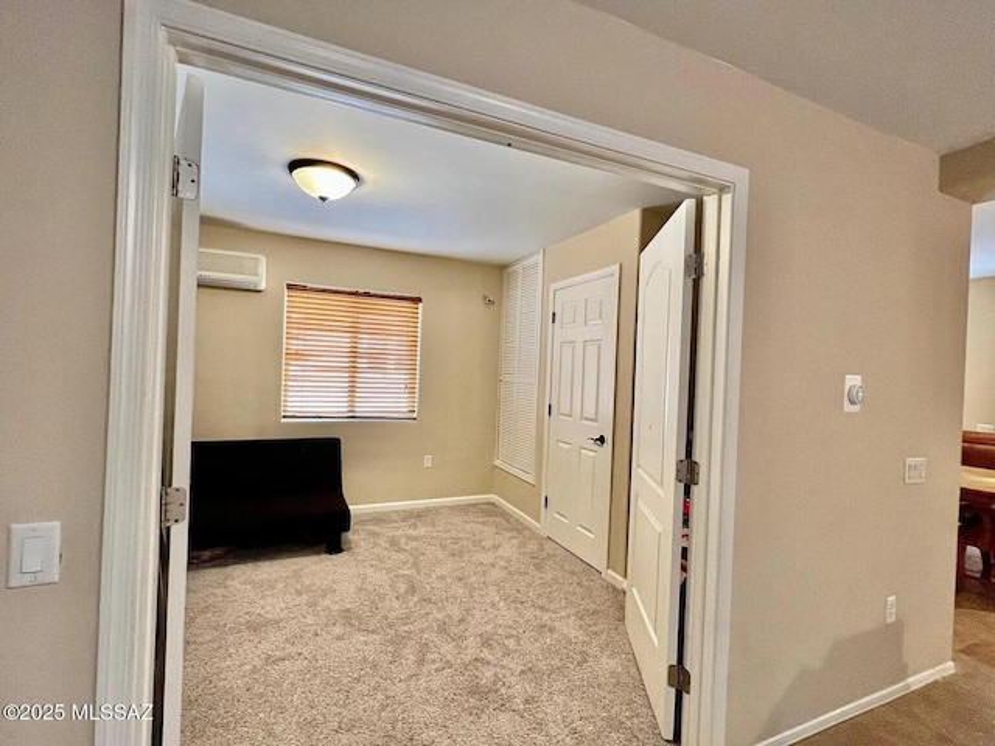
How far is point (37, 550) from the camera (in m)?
0.892
